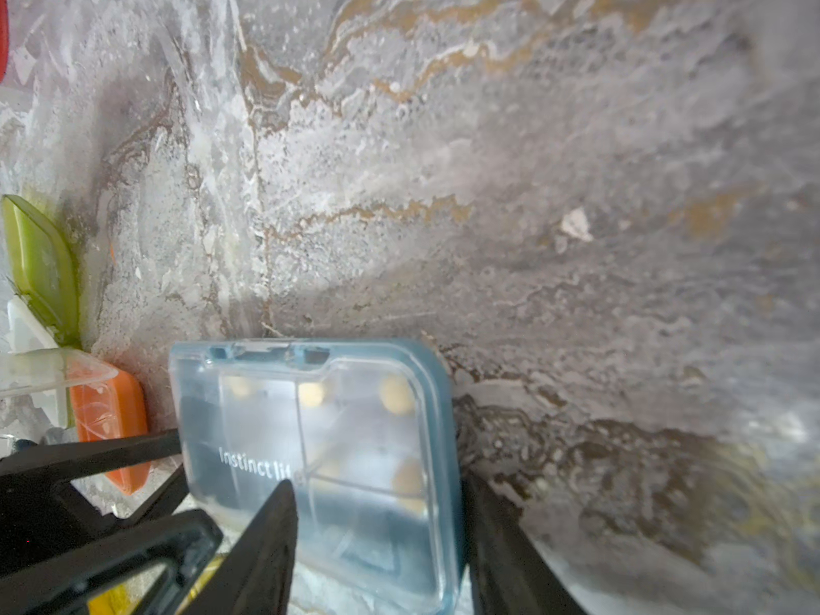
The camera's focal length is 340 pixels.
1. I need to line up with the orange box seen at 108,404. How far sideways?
It comes to 15.5cm to the left.
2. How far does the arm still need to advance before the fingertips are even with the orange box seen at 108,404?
8.4cm along the approach axis.
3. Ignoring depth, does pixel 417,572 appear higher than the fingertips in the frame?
No.
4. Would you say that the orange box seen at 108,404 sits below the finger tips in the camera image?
No.
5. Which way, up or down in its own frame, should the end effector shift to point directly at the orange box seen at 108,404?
Move down.
